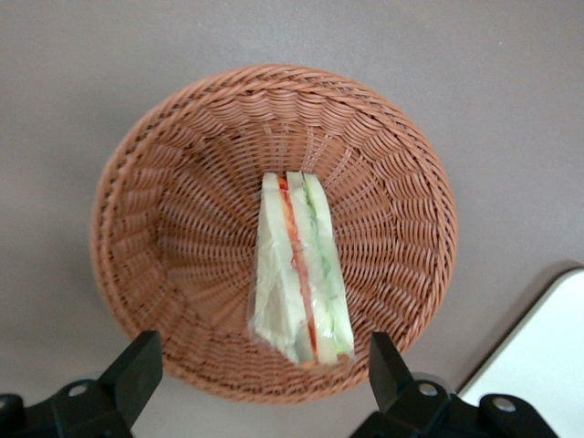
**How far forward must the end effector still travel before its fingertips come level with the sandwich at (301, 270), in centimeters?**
Roughly 8.5 cm ahead of the tips.

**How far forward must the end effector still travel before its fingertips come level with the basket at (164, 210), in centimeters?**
Roughly 16.2 cm ahead of the tips.

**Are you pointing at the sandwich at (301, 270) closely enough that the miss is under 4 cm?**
yep

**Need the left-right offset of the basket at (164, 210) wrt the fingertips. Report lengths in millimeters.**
103 mm to the left, approximately.

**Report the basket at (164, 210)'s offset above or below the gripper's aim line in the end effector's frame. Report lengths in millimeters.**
You'd move 38 mm up.

